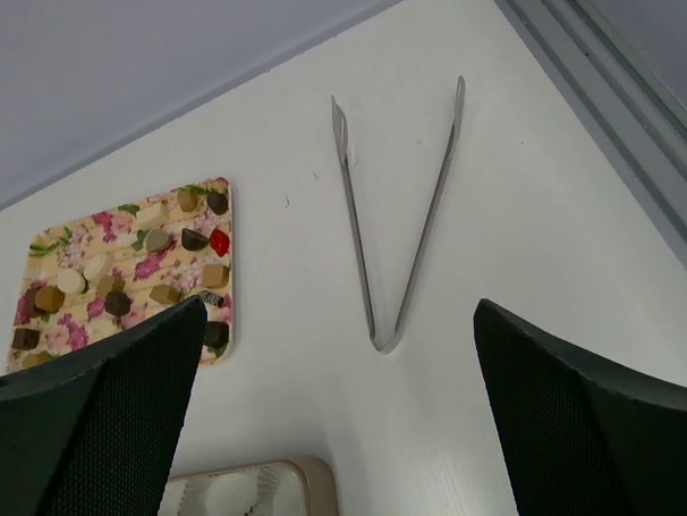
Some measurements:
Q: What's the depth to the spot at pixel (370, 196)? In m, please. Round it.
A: 0.45 m, roughly.
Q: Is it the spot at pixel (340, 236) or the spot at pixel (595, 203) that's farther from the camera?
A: The spot at pixel (340, 236) lies farther out.
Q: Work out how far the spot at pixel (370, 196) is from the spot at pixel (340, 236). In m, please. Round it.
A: Around 0.05 m.
